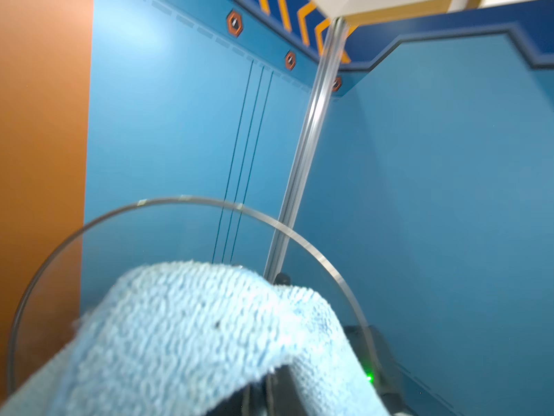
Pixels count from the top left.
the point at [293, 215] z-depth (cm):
83.4
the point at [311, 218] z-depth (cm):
80.4
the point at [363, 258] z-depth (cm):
69.0
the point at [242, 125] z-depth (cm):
60.6
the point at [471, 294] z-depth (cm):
54.1
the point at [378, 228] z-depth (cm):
66.2
